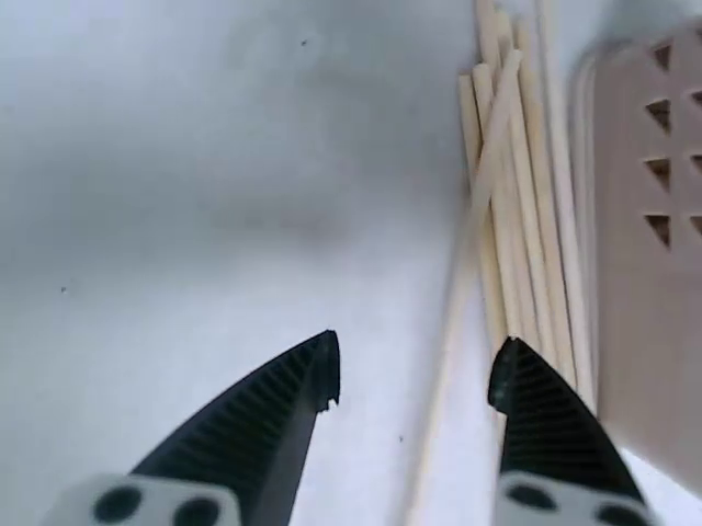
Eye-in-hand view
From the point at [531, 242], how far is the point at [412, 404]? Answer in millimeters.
~71mm
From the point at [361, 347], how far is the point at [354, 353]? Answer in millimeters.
~3mm
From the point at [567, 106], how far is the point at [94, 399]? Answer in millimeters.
~182mm
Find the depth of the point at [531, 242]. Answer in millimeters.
~176mm
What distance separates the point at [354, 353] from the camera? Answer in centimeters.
~16.7cm
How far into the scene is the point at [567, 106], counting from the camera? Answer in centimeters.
~17.6cm
